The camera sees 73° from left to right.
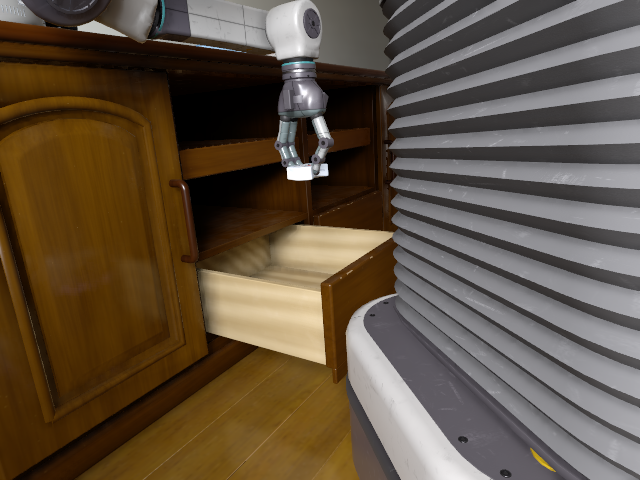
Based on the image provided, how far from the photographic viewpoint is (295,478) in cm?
68.0

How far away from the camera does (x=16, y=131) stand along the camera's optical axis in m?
0.59

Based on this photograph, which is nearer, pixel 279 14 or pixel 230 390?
pixel 279 14

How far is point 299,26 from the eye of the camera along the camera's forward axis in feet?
2.31

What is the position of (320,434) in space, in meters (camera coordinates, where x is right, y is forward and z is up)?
(0.001, 0.771, -0.344)

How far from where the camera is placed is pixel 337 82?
1299 mm

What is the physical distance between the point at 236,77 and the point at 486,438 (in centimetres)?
86.3

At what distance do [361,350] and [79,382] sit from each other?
46.0 cm

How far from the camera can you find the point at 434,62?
1.489 ft

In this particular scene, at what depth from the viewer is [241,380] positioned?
37.40 inches

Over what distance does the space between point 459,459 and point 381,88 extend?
1.35 meters

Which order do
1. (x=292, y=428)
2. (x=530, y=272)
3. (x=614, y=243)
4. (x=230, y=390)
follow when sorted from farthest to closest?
1. (x=230, y=390)
2. (x=292, y=428)
3. (x=530, y=272)
4. (x=614, y=243)

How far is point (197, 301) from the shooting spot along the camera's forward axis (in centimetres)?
87.9

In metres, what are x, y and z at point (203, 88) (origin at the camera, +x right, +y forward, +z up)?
(-0.318, 1.193, 0.414)

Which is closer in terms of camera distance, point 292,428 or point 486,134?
point 486,134

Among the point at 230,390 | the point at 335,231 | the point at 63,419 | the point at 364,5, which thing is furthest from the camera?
the point at 364,5

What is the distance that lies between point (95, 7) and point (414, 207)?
1.420 feet

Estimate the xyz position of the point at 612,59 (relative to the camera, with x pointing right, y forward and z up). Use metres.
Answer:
(0.167, 0.250, 0.103)

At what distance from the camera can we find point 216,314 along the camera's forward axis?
91.1 centimetres

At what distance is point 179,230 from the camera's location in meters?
0.82

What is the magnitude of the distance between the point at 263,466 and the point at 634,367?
59.6cm

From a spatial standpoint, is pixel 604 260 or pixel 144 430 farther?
pixel 144 430

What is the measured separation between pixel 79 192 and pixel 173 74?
31.9 centimetres
